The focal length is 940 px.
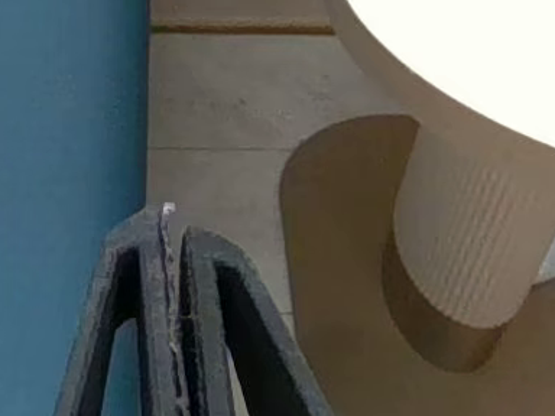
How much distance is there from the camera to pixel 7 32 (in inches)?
33.61

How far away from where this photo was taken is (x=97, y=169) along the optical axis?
29.09 inches

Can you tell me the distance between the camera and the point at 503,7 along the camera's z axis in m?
0.447

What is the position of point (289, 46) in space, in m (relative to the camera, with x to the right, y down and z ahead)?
(0.012, -0.273, 1.678)

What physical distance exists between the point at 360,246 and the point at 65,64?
62.3 cm

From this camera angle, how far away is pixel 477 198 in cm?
106.2

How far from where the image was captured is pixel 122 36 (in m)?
0.875

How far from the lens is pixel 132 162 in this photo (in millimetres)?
771

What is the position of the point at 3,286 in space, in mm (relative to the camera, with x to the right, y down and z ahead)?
(-192, 55, 641)

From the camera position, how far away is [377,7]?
17.18 inches

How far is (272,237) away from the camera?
1.352 m

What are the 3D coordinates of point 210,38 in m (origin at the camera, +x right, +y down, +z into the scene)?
(-0.123, -0.294, 1.678)

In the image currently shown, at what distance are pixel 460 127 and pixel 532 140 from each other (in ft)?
0.094

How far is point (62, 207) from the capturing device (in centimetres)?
70.2
